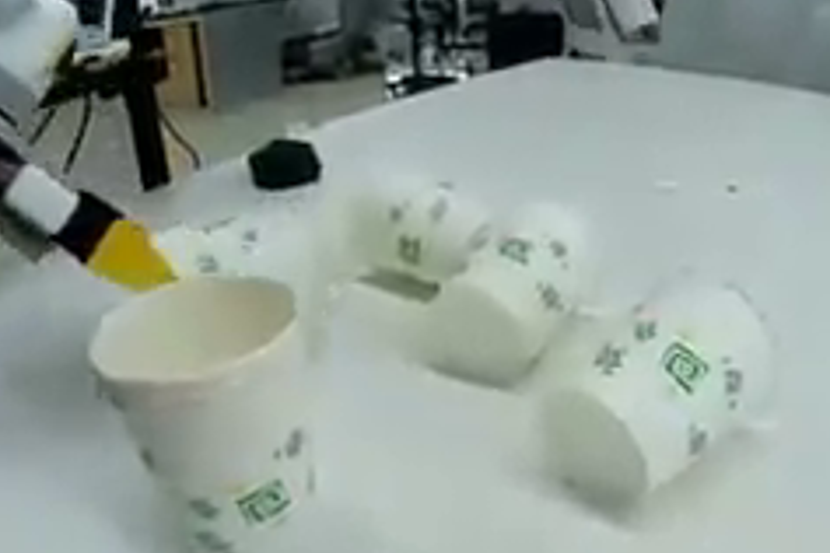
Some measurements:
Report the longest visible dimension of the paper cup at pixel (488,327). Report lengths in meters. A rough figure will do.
0.10 m.
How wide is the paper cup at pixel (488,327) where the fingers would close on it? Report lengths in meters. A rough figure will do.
0.05 m.
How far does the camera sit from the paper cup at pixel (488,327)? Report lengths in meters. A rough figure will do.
0.34 m.
